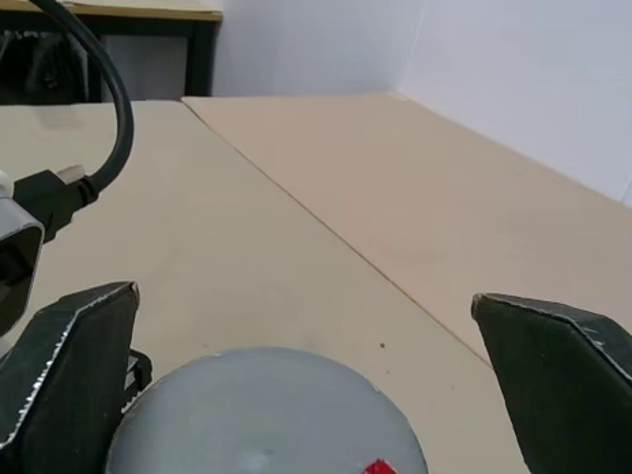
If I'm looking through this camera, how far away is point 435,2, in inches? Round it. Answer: roughly 32 in
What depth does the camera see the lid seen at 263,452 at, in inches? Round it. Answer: roughly 3 in
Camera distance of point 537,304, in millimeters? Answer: roughly 88 mm
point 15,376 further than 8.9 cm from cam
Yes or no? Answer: no
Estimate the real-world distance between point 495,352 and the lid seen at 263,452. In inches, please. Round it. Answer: roughly 2 in
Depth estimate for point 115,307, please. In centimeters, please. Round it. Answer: roughly 9 cm
